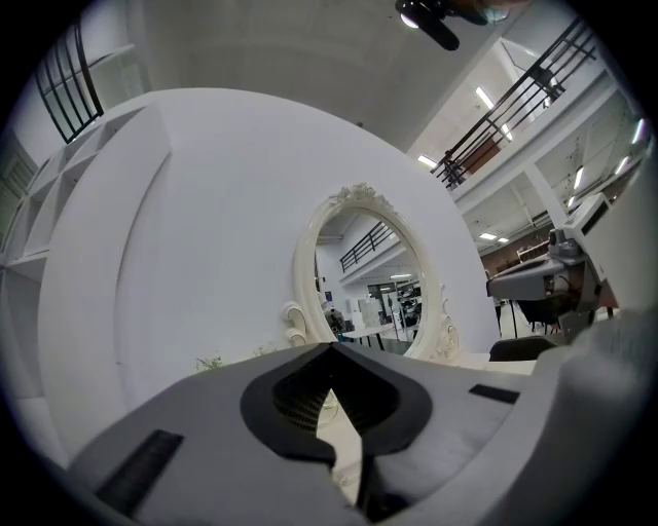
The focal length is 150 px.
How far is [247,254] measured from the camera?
405 millimetres

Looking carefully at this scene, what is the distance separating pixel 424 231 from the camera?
685 mm

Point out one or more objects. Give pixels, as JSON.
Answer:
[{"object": "mirror", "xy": [369, 276]}]

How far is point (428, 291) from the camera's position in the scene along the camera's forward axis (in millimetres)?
558

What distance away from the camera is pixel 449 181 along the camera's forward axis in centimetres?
281.9

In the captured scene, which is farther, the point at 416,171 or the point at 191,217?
the point at 416,171

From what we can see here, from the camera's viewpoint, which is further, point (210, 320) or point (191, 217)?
point (191, 217)

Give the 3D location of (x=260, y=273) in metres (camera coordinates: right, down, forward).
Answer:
(-0.186, 0.029, 0.399)

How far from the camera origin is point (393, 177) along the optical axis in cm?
80.2

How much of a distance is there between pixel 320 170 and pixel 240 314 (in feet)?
2.075

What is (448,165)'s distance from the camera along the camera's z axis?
274.9cm

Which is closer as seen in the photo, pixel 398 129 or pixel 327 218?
pixel 327 218

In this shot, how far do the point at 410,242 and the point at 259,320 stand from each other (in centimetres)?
62.8

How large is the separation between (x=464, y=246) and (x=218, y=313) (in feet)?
4.191

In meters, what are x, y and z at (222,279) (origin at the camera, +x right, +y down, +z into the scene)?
(-0.283, 0.044, 0.362)

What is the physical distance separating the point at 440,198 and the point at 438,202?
0.343ft

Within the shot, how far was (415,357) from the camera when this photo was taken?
1.382 ft

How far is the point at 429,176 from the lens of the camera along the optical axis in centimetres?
107.7
